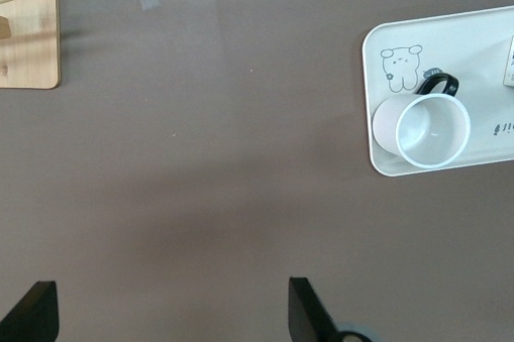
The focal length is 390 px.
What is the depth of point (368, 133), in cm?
57.0
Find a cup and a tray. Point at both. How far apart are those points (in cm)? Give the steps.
Cup: at (422, 126), depth: about 56.9 cm
Tray: at (467, 45), depth: about 55.0 cm
Offset in the image plane: about 12.6 cm
Depth offset = 56.9 - 55.0 = 1.9 cm
Straight-line distance = sqrt(offset in the image plane^2 + depth offset^2) = sqrt(12.6^2 + 1.9^2) = 12.7 cm
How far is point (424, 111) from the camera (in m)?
0.564
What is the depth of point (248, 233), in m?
0.589
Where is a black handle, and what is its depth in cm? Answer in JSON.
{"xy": [437, 78], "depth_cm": 52.7}
